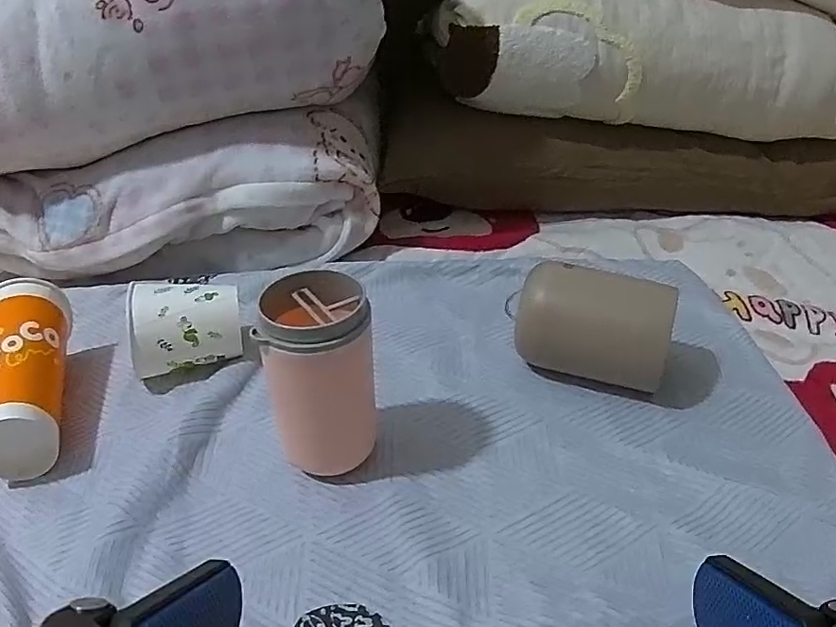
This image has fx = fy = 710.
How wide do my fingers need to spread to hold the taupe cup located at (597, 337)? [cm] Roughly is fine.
~8 centimeters
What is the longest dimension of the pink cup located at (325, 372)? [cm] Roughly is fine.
~12 centimeters
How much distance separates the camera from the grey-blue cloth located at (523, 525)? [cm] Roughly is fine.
~39 centimeters
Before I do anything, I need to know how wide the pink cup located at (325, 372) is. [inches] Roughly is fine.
~2 inches
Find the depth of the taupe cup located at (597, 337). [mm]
~450 millimeters
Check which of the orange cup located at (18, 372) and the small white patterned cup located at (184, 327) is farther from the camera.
The small white patterned cup
